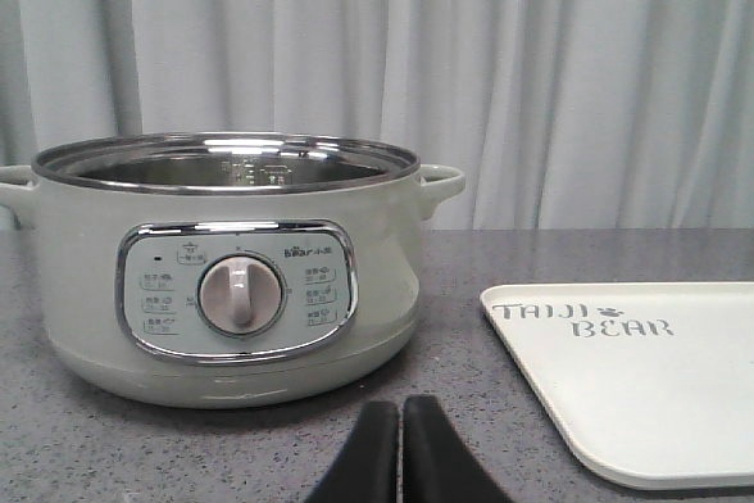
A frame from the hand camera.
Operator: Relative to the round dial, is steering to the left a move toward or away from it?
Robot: toward
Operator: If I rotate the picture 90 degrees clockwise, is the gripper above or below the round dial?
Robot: below
